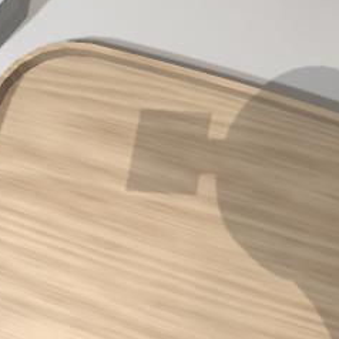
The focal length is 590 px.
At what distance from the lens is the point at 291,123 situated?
1.123 feet

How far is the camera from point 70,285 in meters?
0.328

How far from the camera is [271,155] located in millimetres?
339

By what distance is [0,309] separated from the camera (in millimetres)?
327
